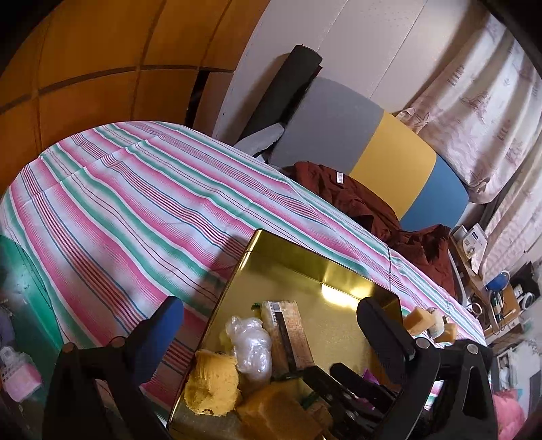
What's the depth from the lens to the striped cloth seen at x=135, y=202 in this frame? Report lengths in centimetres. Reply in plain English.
Along the camera's viewing axis, the striped cloth seen at x=135, y=202 is 28.6 centimeters out.

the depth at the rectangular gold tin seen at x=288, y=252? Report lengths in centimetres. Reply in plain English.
Seen from the camera, the rectangular gold tin seen at x=288, y=252 lies at a depth of 30.4 centimeters.

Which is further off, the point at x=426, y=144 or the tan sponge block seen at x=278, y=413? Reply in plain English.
Comparing the point at x=426, y=144 with the tan sponge block seen at x=278, y=413, the object at greater depth is the point at x=426, y=144.

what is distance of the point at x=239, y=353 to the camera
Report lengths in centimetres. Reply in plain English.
The camera depth at the point at x=239, y=353 is 17.9 centimeters.

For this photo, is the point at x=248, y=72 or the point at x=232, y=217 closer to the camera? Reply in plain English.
Of the point at x=248, y=72 and the point at x=232, y=217, the camera is closer to the point at x=232, y=217.

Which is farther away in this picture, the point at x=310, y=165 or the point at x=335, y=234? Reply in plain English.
Between the point at x=310, y=165 and the point at x=335, y=234, the more distant from the lens is the point at x=310, y=165.

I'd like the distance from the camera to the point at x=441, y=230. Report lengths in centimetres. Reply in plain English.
The point at x=441, y=230 lies at roughly 73.1 centimeters from the camera.

